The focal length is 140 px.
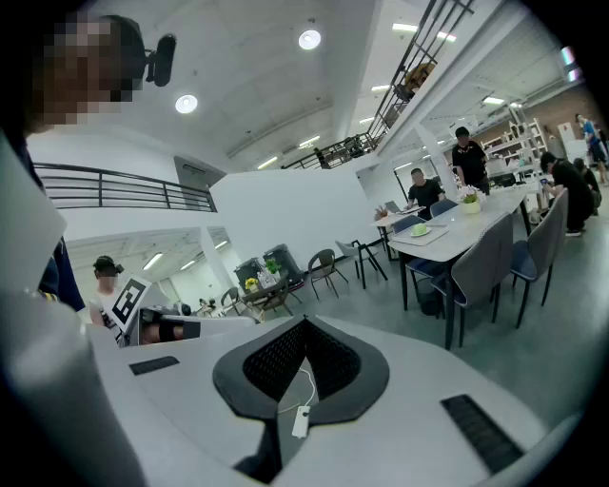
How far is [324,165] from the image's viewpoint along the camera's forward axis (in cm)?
483.5

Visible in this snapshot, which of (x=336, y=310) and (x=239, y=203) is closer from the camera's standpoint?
(x=336, y=310)

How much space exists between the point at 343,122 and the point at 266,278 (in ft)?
20.102

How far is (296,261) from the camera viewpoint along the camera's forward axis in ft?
12.137

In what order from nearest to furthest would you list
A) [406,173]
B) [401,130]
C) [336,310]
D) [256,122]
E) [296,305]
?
[336,310] < [296,305] < [401,130] < [256,122] < [406,173]

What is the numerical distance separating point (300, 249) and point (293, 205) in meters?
1.136

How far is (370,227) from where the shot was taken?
358.0cm

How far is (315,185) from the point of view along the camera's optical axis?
350.7 centimetres

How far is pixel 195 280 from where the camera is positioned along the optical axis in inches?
176.40

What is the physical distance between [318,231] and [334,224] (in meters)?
0.456

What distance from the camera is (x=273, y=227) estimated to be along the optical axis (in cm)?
365.9

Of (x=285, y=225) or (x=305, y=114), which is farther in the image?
(x=305, y=114)

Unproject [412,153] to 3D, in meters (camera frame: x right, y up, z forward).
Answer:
(4.073, 3.571, 4.178)

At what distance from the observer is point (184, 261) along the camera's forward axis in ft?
14.076

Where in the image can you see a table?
[458, 229]

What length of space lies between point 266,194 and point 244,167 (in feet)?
10.381

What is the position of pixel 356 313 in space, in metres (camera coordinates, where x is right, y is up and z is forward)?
(0.590, -0.783, 1.547)

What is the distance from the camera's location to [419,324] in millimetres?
929
